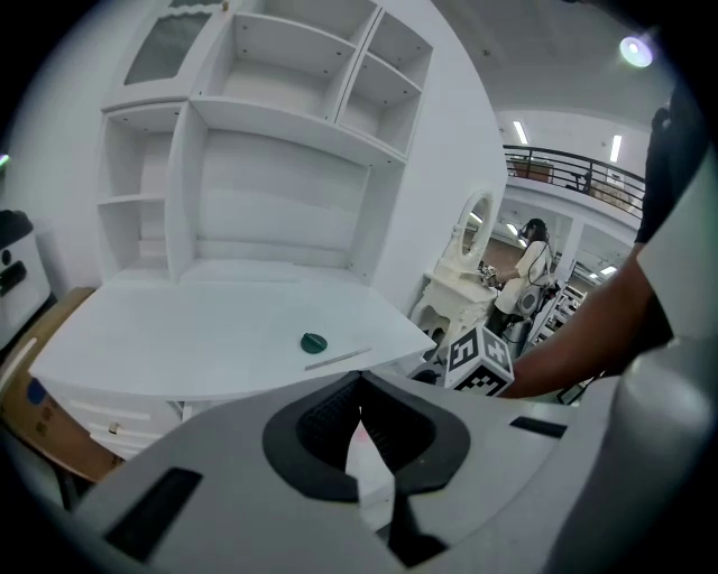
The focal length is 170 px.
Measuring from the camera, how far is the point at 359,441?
28.2cm

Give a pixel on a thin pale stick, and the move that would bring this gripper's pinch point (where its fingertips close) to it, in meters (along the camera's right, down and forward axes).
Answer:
(338,359), offset (-0.046, 0.088, 0.211)

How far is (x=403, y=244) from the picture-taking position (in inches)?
40.92

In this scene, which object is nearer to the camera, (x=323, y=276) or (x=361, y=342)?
(x=361, y=342)

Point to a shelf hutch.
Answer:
[282,136]

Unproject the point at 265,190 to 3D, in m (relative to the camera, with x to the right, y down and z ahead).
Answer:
(-0.360, -0.386, 0.563)

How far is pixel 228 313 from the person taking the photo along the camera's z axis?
34.3 centimetres

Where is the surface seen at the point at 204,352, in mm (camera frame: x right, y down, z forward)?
(-274, 116, 232)

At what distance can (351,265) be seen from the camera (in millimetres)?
853

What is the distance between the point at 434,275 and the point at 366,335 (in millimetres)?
1062

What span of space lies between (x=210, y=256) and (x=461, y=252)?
171.9 centimetres

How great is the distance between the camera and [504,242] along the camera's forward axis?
179.01 inches

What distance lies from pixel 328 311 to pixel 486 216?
181.1 centimetres

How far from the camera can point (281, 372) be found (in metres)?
0.258

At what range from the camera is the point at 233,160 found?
45.6 centimetres

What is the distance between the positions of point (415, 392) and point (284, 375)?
257 mm

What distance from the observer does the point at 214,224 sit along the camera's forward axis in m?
0.525

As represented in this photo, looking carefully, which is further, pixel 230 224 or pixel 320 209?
pixel 320 209

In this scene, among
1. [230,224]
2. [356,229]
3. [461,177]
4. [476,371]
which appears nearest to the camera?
[476,371]
